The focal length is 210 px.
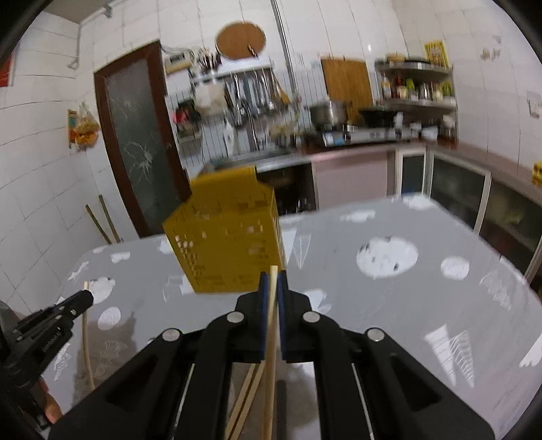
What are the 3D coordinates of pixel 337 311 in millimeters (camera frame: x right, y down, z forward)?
(83, 114, 240)

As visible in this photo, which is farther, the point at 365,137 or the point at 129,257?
the point at 365,137

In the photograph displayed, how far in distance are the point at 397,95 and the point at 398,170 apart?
0.815 meters

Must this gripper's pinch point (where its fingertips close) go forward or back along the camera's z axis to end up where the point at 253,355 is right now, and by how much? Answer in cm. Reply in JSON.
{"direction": "back", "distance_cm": 6.5}

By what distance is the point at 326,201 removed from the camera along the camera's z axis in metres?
1.189

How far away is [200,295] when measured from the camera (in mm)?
305

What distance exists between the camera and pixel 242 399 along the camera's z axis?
153 mm

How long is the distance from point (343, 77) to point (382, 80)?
0.422m

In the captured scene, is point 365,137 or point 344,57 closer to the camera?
point 365,137

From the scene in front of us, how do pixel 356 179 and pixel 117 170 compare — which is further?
pixel 117 170

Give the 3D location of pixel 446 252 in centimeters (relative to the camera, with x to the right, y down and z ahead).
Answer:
(30.7, 5.3, 26.7)

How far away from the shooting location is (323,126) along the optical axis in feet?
3.815

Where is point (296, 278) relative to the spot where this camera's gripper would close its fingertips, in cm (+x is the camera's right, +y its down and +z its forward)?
(3.6, 4.9, 17.8)

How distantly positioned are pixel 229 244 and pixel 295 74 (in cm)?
154.6

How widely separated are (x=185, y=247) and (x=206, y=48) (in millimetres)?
1556

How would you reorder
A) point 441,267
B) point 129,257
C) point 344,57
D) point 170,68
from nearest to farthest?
point 441,267
point 129,257
point 170,68
point 344,57

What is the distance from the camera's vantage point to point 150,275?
36.3cm

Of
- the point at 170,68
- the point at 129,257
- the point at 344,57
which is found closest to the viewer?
the point at 129,257

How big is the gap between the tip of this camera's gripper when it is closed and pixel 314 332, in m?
0.061

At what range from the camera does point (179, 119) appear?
1.244 meters

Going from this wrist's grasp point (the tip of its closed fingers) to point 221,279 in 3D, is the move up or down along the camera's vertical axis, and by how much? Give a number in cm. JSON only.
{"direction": "down", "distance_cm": 4.7}

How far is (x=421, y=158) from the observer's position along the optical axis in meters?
1.128

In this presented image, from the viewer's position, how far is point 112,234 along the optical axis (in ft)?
4.863

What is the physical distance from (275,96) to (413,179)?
1.133 metres

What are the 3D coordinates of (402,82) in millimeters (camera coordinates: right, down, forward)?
(1115, -1192, 1215)

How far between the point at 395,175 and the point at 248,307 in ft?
4.535

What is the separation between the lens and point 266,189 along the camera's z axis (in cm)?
30.3
